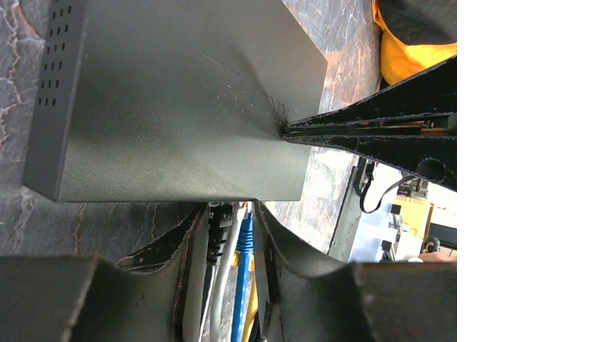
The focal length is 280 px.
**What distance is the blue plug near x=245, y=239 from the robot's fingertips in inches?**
1.1

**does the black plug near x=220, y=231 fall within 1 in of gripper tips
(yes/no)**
yes

